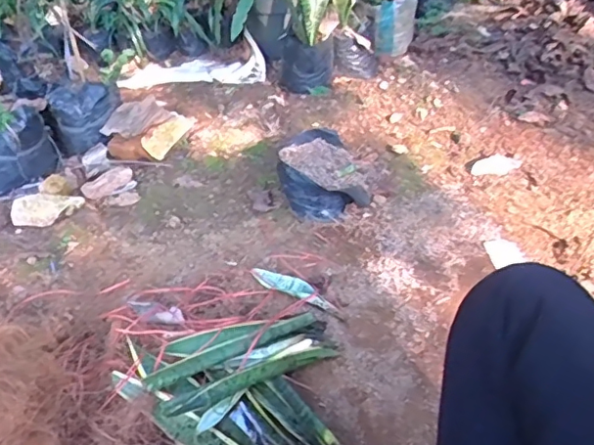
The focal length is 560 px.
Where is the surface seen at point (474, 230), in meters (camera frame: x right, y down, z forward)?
(0.337, 0.015, 1.080)

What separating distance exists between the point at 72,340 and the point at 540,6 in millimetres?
1511

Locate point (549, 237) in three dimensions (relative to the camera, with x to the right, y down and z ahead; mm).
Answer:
(465, 27, 1051)

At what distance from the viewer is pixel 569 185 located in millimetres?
1144

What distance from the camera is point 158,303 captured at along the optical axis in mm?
948

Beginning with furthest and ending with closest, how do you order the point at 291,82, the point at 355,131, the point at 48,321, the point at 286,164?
1. the point at 291,82
2. the point at 355,131
3. the point at 286,164
4. the point at 48,321

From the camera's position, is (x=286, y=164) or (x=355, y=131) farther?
(x=355, y=131)

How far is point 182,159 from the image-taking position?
1.335 metres

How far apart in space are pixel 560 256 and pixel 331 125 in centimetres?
63.0

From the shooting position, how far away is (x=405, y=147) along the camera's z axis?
1.298m

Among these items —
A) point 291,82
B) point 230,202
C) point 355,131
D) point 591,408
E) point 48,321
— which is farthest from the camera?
point 291,82

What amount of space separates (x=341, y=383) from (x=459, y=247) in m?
0.372

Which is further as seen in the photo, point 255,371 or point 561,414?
point 255,371

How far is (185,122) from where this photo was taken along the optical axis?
1.338 metres

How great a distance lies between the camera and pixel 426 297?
38.52 inches

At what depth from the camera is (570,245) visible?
1.036m

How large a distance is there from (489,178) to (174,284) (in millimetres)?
686

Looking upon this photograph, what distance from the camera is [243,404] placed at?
2.672 ft

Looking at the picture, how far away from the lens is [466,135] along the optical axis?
130.6 centimetres

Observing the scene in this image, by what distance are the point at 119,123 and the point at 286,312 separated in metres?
0.641

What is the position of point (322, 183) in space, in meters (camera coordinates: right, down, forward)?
(0.048, -0.076, 1.075)

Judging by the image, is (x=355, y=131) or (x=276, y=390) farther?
(x=355, y=131)

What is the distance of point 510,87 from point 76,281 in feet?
3.639
